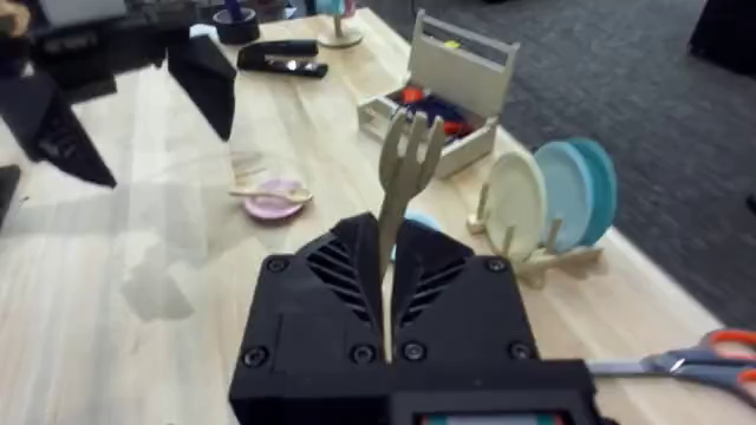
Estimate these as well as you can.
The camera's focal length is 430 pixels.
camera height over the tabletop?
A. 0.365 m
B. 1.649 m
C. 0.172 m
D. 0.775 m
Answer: A
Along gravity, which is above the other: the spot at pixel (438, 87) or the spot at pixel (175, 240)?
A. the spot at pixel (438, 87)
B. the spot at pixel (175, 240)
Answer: A
